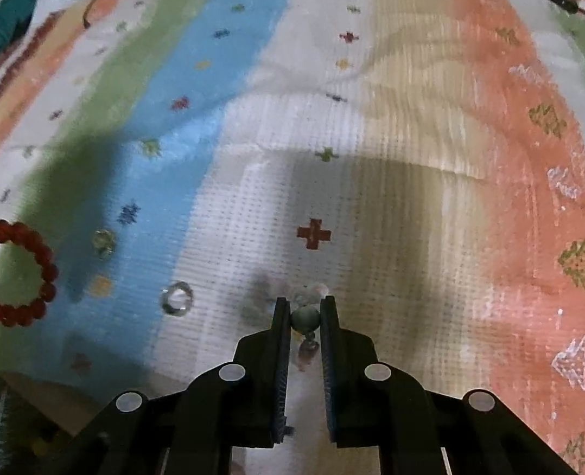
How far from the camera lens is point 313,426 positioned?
0.16 metres

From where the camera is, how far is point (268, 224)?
211 millimetres

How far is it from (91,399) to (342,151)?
0.807ft

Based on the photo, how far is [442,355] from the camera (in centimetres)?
16.5

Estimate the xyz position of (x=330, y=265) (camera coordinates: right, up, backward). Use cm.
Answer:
(2.2, -1.6, -19.5)

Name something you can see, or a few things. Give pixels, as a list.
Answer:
- silver ring (177,299)
- red bead bracelet (13,277)
- wooden box (13,418)
- clear bead bracelet (306,318)

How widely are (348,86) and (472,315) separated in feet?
0.65

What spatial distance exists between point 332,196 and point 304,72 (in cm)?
13.4

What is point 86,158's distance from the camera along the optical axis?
0.27 metres

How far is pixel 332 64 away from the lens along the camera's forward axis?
0.27m

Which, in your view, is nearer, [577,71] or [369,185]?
[369,185]

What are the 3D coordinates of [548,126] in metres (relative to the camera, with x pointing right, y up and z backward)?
(0.223, 0.097, -0.217)

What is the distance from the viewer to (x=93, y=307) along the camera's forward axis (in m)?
0.20

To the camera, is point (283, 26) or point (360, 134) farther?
point (283, 26)

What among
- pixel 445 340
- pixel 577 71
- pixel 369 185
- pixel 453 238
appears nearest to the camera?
pixel 445 340

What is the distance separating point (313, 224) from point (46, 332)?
21.8cm

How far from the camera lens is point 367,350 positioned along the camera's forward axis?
9.4 centimetres

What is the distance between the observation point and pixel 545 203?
0.622ft
